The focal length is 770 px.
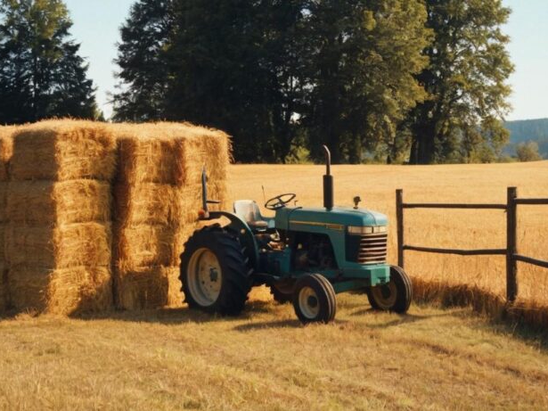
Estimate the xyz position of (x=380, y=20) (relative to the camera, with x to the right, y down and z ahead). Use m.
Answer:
(6.05, -10.53, 43.63)

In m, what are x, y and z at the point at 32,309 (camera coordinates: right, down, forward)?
(-2.88, 1.24, 9.15)

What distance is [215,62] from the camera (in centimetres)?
4285

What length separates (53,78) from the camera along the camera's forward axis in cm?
5579

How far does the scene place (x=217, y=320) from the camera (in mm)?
8694

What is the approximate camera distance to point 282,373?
6121 millimetres

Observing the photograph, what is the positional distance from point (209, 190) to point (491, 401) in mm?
5787

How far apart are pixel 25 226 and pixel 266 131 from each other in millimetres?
36202

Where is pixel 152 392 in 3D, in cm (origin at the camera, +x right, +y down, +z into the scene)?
(-87, 135, 553)

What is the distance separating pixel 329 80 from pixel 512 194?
3522 cm

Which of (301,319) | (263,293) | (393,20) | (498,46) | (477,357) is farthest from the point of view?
(498,46)

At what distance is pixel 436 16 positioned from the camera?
5274cm

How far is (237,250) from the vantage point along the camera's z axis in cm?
901

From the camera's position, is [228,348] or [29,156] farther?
[29,156]

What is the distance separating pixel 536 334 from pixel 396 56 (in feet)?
122

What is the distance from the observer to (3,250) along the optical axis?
31.9 feet

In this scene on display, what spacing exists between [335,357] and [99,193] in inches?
161

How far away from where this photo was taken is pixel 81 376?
6.01 m

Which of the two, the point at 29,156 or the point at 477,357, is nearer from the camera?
the point at 477,357

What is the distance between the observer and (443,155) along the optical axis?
178 feet

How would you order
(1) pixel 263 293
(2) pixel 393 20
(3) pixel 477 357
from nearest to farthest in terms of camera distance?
(3) pixel 477 357
(1) pixel 263 293
(2) pixel 393 20

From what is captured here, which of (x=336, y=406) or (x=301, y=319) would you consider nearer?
(x=336, y=406)

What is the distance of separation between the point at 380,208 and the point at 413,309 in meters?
10.3
